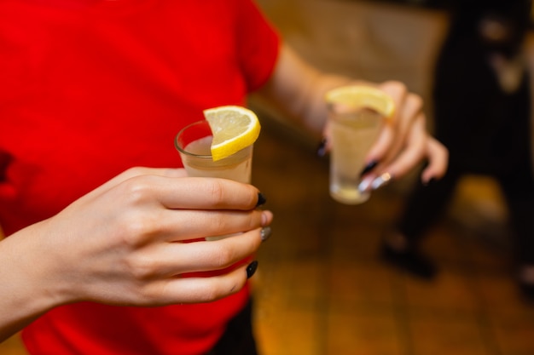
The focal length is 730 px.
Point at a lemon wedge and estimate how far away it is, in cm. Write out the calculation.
Location: (362, 99)
Edge pixels: (327, 92), (394, 105)
Span in pixels = √((394 − 327)² + (105 − 92)²) = 68 px
Real span ≈ 4.8 cm
Distance = focal length × real span / span in pixels = 730 × 4.8 / 68 = 51.5 cm
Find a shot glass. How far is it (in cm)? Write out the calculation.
Location: (351, 149)
Edge pixels: (345, 203), (354, 107)
Span in pixels = √((354 − 345)² + (203 − 107)²) = 96 px
Real span ≈ 7.3 cm
Distance = focal length × real span / span in pixels = 730 × 7.3 / 96 = 55.5 cm
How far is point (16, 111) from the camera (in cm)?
41.4
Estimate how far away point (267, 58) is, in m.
0.52
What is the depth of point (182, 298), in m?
0.39
